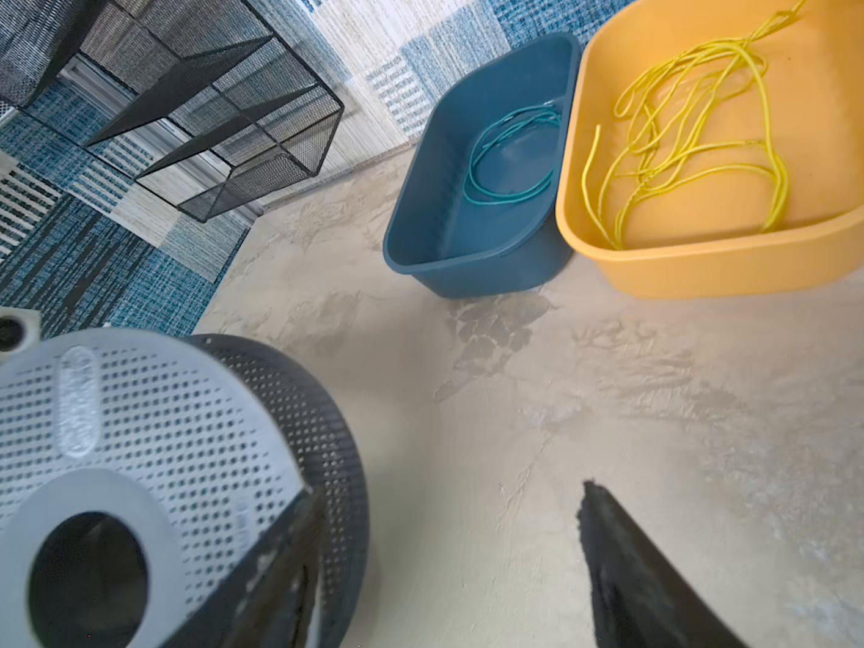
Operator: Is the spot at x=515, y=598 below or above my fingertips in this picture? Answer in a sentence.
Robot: In the picture, the spot at x=515, y=598 is below the fingertips.
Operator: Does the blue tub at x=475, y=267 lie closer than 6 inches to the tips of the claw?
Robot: no
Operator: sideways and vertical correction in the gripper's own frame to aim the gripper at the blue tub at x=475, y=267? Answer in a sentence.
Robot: It's 0.8 inches right and 1.5 inches down in the gripper's frame.
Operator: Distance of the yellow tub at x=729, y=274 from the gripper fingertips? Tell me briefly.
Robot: 7.6 inches in a straight line.
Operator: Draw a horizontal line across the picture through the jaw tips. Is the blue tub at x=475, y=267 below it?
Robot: No.
